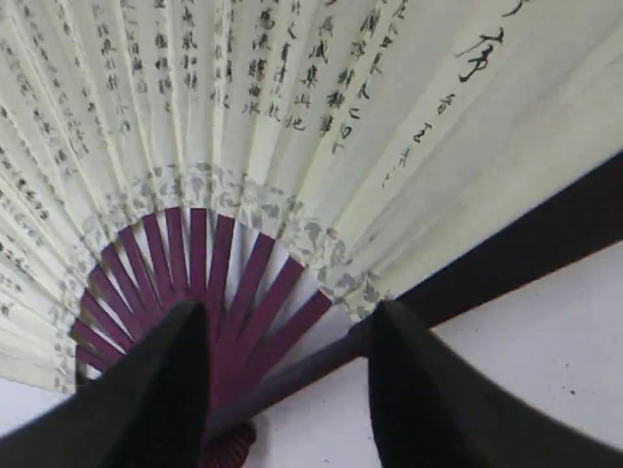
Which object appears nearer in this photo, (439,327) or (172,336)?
(172,336)

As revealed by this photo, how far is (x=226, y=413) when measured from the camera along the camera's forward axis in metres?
0.26

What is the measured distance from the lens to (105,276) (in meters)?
0.33

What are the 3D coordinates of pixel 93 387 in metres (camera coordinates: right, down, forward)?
(-0.030, 0.021, 0.083)

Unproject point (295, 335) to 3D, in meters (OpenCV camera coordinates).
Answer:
(-0.007, 0.041, 0.244)

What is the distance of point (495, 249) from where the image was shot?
19.8 centimetres

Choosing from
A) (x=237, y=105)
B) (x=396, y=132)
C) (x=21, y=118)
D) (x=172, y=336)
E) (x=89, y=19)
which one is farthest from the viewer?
(x=21, y=118)

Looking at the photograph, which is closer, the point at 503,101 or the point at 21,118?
the point at 503,101

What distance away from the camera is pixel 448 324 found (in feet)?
0.74

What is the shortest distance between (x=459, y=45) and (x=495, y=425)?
0.533 ft

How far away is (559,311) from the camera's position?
20.3cm

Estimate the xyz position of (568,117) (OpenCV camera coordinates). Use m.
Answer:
(0.081, -0.037, 0.191)

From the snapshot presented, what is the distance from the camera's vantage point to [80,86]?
32.6cm

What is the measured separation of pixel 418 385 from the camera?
0.09 metres

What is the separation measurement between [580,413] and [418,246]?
7.5cm

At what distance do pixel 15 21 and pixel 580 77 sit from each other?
1.062ft

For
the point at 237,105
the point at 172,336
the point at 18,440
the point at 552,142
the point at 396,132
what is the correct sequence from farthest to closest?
the point at 237,105, the point at 396,132, the point at 552,142, the point at 172,336, the point at 18,440

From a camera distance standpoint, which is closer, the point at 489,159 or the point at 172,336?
the point at 172,336

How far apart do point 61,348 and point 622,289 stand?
0.31 m

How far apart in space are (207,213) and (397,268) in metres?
0.10

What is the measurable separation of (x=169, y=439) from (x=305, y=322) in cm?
15.4

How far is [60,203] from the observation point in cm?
34.9

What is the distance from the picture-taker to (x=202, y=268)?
279mm
